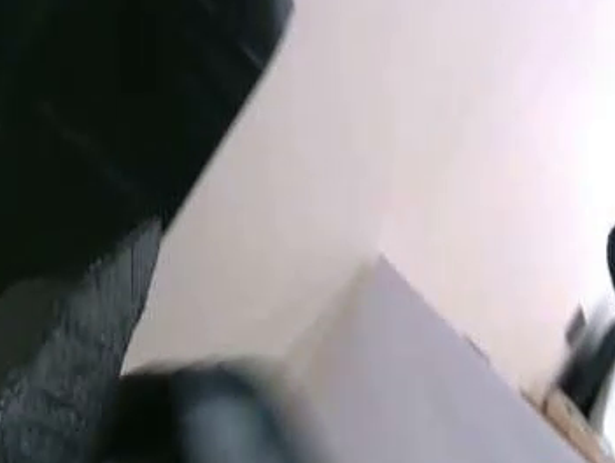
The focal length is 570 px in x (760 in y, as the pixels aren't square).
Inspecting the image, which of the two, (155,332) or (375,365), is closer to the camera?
(155,332)

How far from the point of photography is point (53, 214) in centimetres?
44.9

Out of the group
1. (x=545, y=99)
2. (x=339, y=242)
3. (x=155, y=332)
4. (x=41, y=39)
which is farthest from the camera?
(x=545, y=99)

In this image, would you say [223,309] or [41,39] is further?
[223,309]

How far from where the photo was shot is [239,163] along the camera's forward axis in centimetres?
60.9

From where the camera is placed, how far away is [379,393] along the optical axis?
0.81m

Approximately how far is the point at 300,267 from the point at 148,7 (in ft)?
1.27

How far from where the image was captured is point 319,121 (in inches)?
26.18

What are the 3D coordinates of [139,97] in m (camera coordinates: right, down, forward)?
(-0.127, -0.077, 0.444)

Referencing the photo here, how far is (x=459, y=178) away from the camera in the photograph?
957mm

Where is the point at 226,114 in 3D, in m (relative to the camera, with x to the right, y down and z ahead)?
(-0.065, -0.073, 0.482)

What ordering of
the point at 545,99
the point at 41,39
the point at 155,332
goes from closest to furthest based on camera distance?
the point at 41,39 → the point at 155,332 → the point at 545,99

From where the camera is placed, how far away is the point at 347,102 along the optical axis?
68.5 centimetres

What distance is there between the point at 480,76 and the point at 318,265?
0.35 metres

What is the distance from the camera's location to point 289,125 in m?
0.64

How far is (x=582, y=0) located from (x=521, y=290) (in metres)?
0.59

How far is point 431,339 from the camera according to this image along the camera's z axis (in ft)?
2.60

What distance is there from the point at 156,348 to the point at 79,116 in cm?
26.4

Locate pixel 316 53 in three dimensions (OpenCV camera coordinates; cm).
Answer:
(1.2, -14.5, 61.9)

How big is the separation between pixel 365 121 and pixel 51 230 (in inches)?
15.75

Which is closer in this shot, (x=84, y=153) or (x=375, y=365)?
(x=84, y=153)

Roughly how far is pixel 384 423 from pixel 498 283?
605mm

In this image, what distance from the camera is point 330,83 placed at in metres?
0.65
